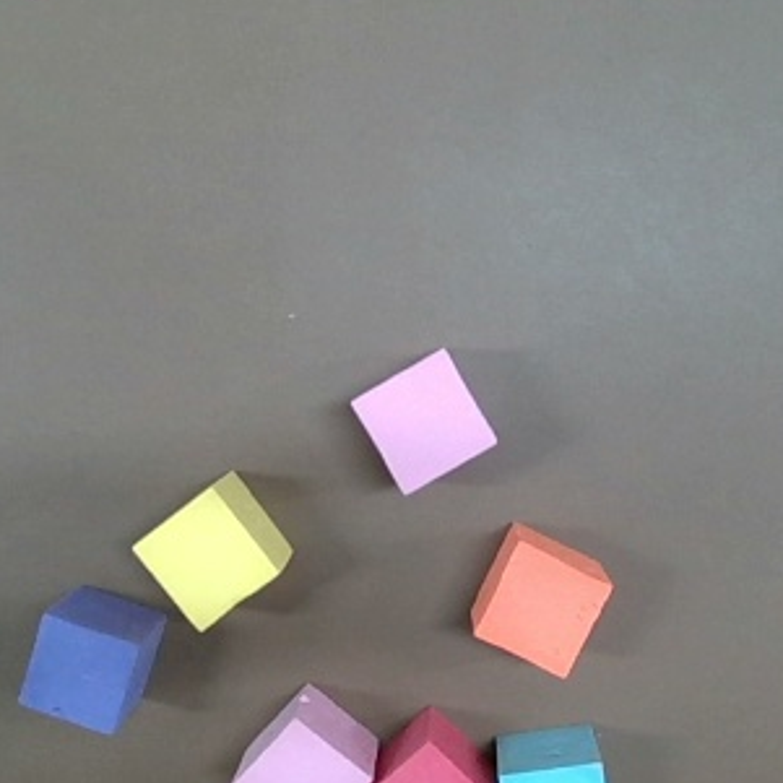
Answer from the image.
To crop this photo so the purple block seen at <425, 422> stays in but the blue block seen at <97, 636> is cut off, which side should I trim from, left or right? Answer in JSON.
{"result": "left"}
Always grabbing the rightmost remaining item in view, which of the blue block seen at <97, 636> or the small blue foam cube seen at <552, 779> gets picked second? Answer in JSON.
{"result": "the blue block"}
Suppose the purple block seen at <425, 422> gets carried past the small blue foam cube seen at <552, 779> to its far side. Would it go right or left across the image? Answer in JSON.
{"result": "right"}
If the picture were flipped upside down, would the yellow block seen at <217, 550> be below the small blue foam cube seen at <552, 779>? Answer in JSON.
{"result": "yes"}
When a scanner sweeps this picture from top to bottom, does it reach the small blue foam cube seen at <552, 779> earlier than the yellow block seen at <217, 550>? Answer in JSON.
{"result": "no"}
